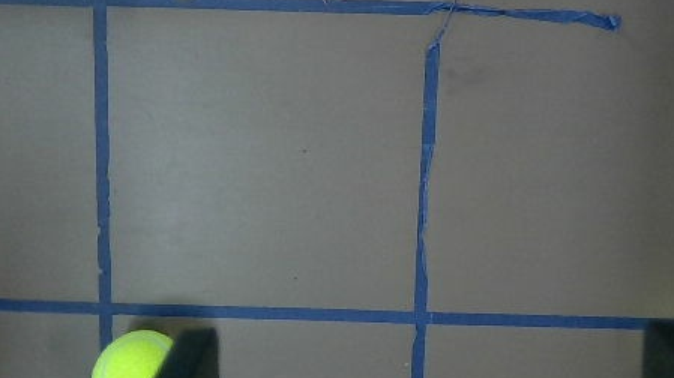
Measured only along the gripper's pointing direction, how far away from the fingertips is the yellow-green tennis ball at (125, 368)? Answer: Around 318 mm forward.
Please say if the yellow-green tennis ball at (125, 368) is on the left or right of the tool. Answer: That's left.
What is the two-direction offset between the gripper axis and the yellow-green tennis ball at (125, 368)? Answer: Move the gripper 192 mm left and 176 mm down.
